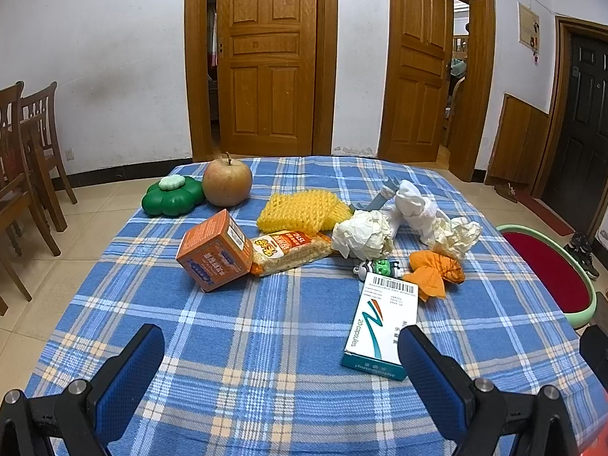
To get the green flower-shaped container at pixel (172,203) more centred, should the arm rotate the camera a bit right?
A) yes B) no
B

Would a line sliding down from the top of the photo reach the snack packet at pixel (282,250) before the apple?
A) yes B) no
B

